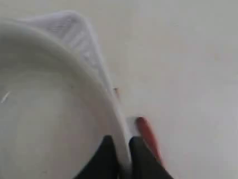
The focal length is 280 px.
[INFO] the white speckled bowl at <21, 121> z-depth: 16.0 cm
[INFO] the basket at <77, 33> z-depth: 33.4 cm
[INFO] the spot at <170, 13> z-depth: 38.9 cm
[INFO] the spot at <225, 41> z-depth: 42.3 cm
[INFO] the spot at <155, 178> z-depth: 8.2 cm
